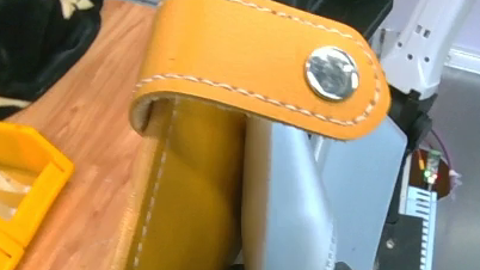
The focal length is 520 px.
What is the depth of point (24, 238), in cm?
54.7
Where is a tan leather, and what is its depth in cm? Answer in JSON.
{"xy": [235, 42], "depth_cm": 8.4}
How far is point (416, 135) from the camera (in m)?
0.594
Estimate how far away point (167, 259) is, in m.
0.102
